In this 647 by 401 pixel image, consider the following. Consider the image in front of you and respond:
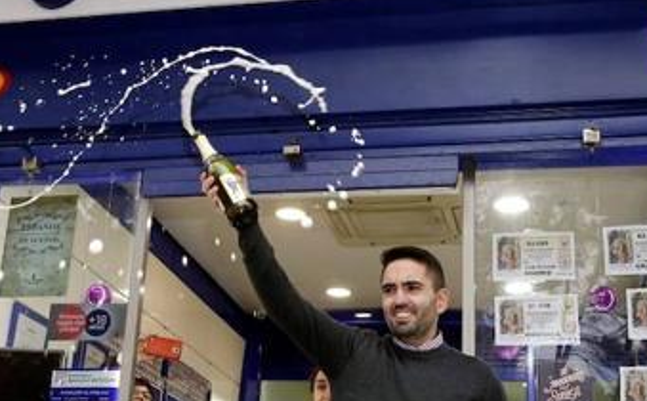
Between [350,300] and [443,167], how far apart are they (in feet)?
12.0

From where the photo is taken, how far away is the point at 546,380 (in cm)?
361

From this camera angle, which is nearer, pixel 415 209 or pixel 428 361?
pixel 428 361

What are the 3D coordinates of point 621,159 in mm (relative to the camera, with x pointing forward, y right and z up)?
(3770, 1039, 143)

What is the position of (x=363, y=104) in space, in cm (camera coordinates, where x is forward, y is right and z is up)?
(392, 15, 35)

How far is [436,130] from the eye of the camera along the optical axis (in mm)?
3877

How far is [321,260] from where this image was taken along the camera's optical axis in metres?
6.62

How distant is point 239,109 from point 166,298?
8.34ft

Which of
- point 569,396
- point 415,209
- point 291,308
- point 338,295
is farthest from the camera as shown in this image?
point 338,295

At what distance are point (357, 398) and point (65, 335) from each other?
77.5 inches

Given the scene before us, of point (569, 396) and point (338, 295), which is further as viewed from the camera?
point (338, 295)

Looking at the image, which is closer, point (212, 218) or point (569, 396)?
point (569, 396)

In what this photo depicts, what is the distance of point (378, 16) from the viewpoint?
4.03 meters

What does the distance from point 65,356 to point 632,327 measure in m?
2.05

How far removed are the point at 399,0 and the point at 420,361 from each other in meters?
1.87

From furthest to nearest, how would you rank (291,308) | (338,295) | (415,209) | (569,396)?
(338,295)
(415,209)
(569,396)
(291,308)

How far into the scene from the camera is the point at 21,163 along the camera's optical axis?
4.23 m

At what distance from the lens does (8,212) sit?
4.28 metres

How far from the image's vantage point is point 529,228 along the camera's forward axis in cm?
379

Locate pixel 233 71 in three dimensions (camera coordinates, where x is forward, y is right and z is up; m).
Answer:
(4.09, -0.34, 0.49)

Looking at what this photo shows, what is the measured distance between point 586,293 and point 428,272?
1382mm

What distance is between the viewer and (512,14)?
3.93 meters

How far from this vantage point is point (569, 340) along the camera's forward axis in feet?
11.8
